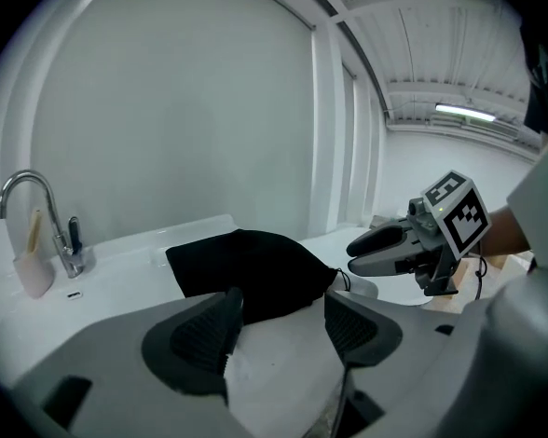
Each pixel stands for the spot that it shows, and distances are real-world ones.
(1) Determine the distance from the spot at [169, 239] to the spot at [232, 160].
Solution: Roughly 0.452 m.
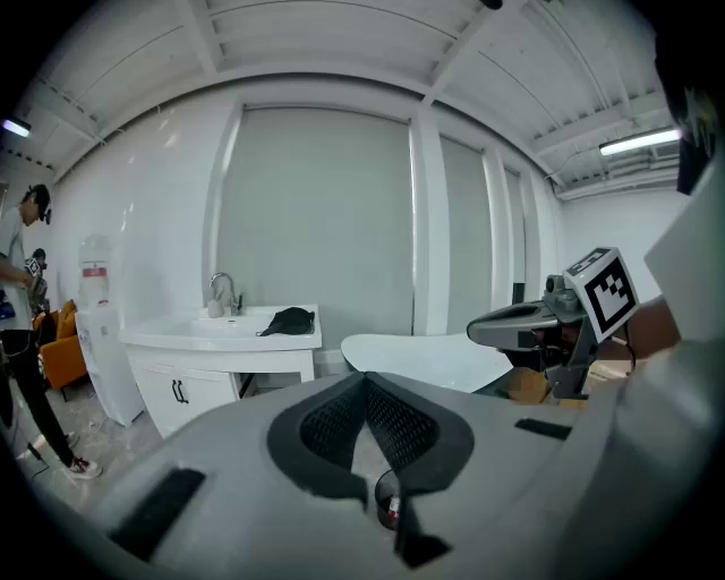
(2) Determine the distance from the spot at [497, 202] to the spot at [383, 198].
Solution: Roughly 1.420 m.
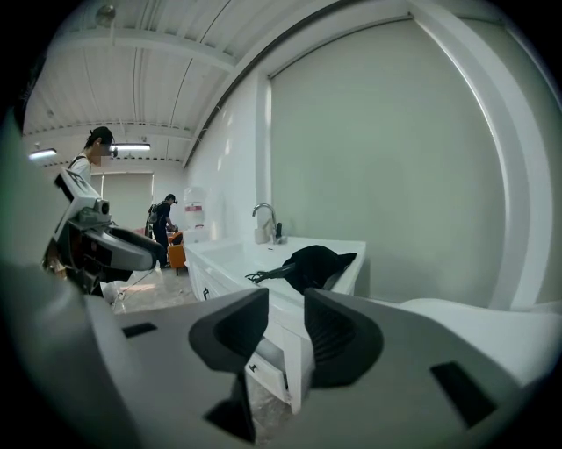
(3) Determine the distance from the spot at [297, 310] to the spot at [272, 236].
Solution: Roughly 0.611 m.
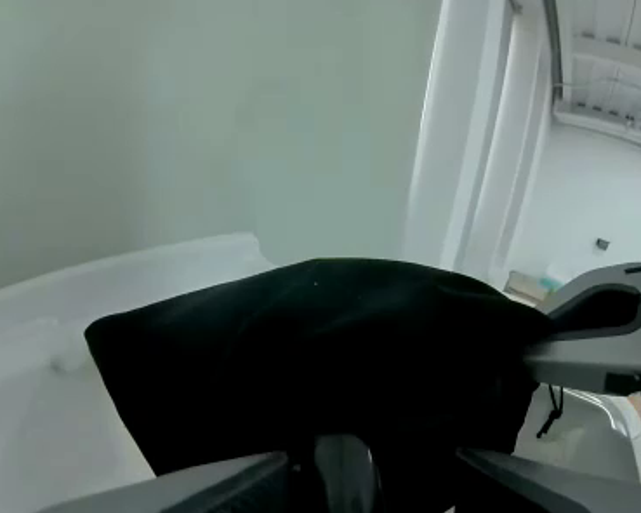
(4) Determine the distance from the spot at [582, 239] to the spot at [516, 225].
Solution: Roughly 1.639 m.
